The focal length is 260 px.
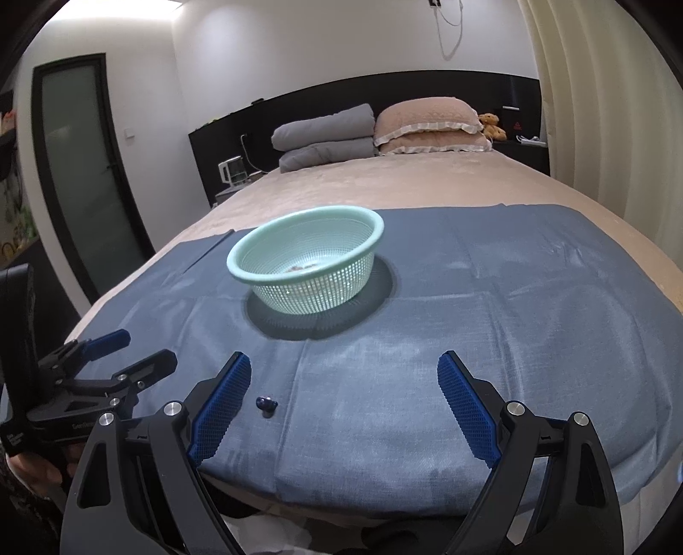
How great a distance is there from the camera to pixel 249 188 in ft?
4.251

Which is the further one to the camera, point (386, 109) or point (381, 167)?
point (386, 109)

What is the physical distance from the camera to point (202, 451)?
0.062 m

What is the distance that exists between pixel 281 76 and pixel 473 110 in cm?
143.8

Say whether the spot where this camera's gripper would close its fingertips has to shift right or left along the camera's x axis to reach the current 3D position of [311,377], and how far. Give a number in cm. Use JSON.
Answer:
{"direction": "left", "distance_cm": 3.0}

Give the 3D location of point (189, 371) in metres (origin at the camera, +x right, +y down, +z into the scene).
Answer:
(-0.190, 0.110, 0.278)

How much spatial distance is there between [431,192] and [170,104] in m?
2.454

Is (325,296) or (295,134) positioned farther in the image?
(295,134)

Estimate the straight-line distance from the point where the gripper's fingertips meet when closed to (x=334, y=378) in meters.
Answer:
0.125

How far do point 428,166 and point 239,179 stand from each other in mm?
1491

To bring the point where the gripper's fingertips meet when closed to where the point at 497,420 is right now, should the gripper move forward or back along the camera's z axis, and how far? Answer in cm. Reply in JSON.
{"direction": "back", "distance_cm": 6.3}

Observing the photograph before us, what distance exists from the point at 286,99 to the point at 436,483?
2206 mm

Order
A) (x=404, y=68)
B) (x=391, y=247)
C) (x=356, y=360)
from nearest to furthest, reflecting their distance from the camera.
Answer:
1. (x=356, y=360)
2. (x=391, y=247)
3. (x=404, y=68)

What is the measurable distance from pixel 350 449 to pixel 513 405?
0.157 meters

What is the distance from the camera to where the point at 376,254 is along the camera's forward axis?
1.357ft

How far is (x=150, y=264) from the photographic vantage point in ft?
2.160

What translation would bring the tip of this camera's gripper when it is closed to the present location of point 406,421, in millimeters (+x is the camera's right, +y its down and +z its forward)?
(53, 77, 62)

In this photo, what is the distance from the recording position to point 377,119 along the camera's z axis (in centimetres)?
140.3

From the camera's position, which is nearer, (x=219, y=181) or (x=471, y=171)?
(x=471, y=171)

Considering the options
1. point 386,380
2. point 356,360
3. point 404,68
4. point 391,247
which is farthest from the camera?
point 404,68

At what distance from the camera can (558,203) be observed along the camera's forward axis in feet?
1.563

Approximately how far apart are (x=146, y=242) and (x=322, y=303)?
6.494 feet

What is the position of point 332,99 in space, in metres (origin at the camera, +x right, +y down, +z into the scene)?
(-0.064, -1.340, 1.563)

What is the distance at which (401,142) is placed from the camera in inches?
53.76

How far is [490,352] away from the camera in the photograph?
22.0cm

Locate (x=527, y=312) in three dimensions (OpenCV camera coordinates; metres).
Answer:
(0.213, 0.033, 0.244)

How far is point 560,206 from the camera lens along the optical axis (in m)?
0.446
